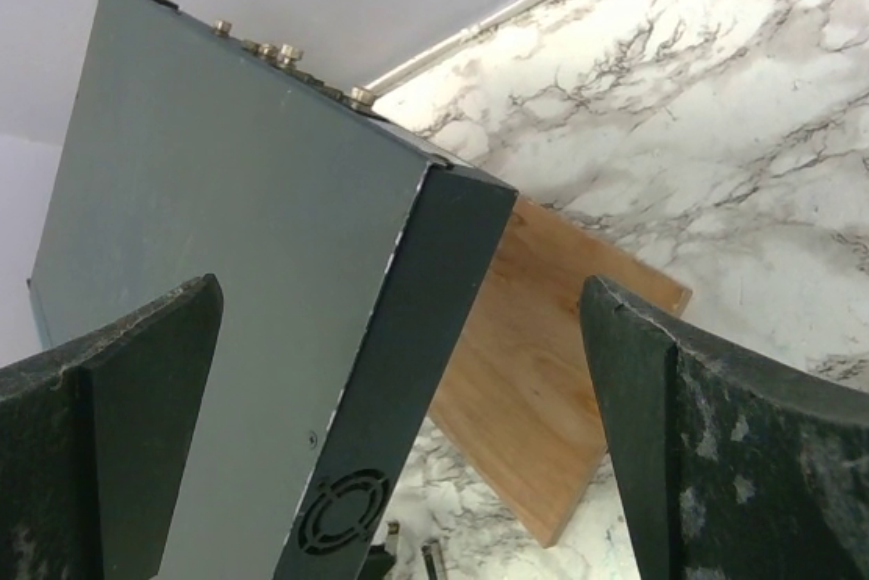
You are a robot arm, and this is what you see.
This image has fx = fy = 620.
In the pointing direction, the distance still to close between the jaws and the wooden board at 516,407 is 12 centimetres.
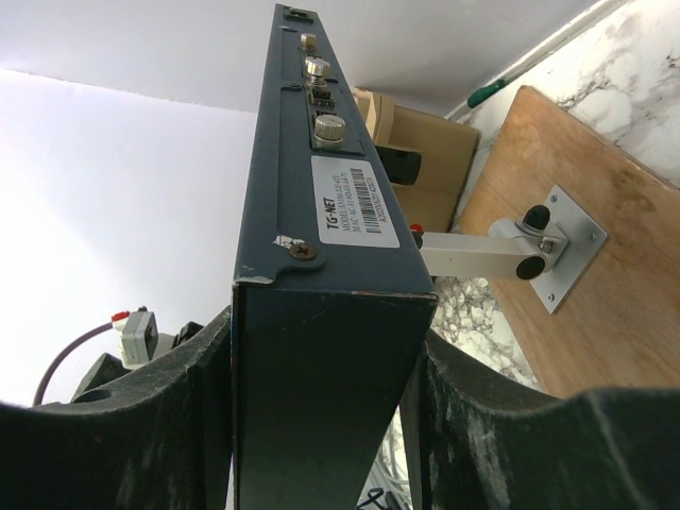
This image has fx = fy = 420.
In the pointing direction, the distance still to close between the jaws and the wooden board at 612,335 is 9 centimetres.
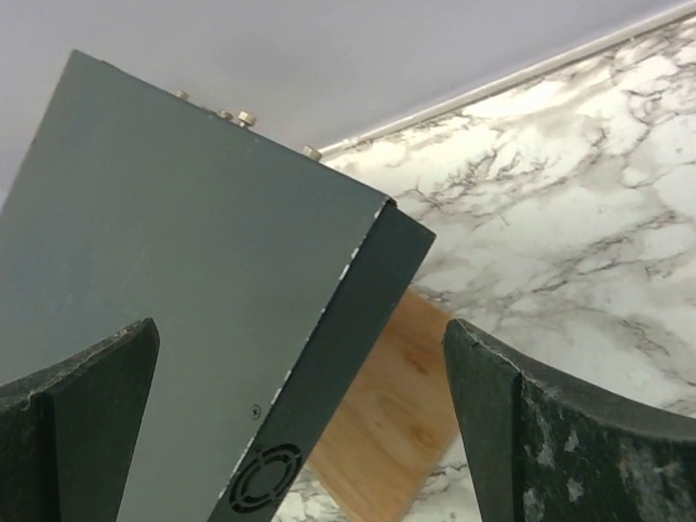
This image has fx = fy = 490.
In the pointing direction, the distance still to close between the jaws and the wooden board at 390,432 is 10 centimetres.
